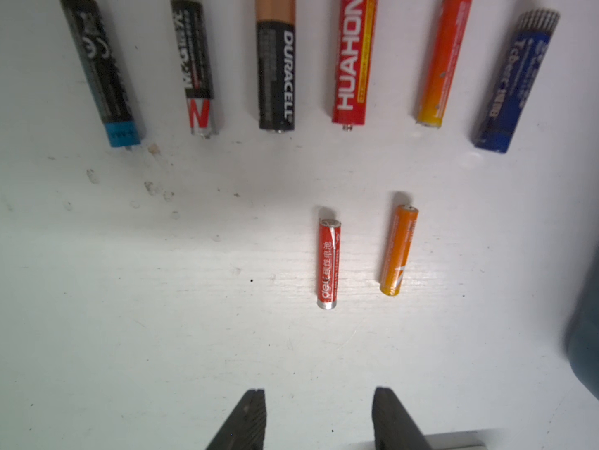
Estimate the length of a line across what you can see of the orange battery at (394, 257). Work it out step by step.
Physical span ≈ 4.4 cm
Edges: (386, 294), (408, 204)
Apparent span = sqrt((408 - 386)^2 + (294 - 204)^2) = 93 px
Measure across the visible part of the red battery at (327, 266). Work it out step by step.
Physical span ≈ 4.4 cm
Edges: (326, 309), (330, 218)
Apparent span = sqrt((330 - 326)^2 + (309 - 218)^2) = 91 px
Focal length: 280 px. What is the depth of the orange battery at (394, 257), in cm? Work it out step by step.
Distance from the camera = focal length * physical span / apparent span = 280 * 4.4 / 93 = 13.2 cm
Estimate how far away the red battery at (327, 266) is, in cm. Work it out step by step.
Distance from the camera = focal length * physical span / apparent span = 280 * 4.4 / 91 = 13.5 cm
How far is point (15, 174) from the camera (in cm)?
10.9
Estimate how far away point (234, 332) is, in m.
0.15
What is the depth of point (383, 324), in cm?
16.1
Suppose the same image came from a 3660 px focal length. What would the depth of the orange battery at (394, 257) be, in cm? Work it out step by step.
Distance from the camera = focal length * physical span / apparent span = 3660 * 4.4 / 93 = 173.2 cm
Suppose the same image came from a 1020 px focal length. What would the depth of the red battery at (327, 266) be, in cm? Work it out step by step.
Distance from the camera = focal length * physical span / apparent span = 1020 * 4.4 / 91 = 49.3 cm
